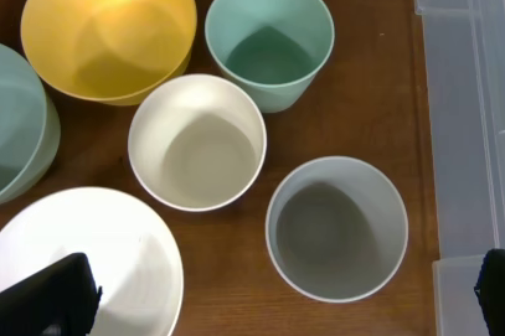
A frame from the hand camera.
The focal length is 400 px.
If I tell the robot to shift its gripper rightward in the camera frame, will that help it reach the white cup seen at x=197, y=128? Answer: No
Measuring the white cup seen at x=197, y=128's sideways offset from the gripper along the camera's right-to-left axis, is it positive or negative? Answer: Positive
